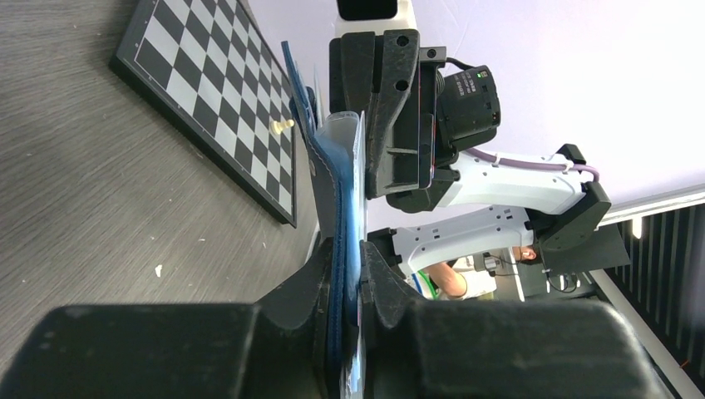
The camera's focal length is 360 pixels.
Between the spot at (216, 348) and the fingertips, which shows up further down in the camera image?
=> The spot at (216, 348).
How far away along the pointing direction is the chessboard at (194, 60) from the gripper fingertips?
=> Approx. 286 millimetres.
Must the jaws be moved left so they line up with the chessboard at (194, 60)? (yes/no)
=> Yes.
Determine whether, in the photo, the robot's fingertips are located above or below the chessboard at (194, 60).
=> Below.
